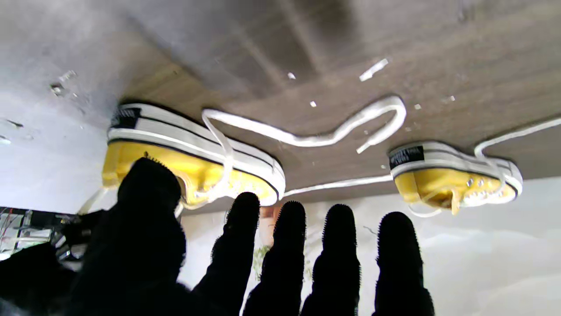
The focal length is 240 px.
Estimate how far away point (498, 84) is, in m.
0.172
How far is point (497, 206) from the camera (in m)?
0.399
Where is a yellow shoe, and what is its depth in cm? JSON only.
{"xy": [154, 133], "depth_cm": 19.5}
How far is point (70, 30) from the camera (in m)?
0.125
